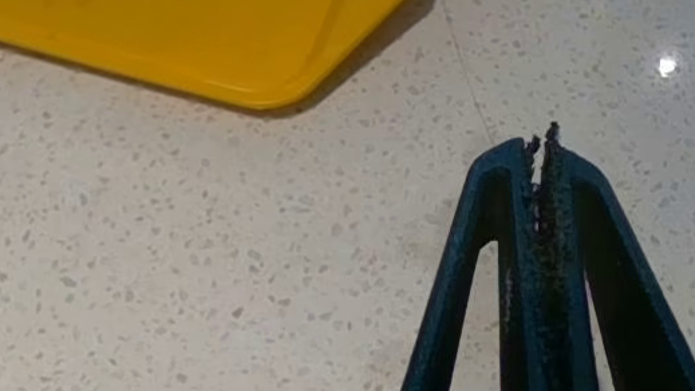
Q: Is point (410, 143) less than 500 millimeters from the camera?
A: yes
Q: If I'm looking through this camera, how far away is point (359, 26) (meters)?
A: 0.342
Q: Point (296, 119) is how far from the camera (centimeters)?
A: 33.6
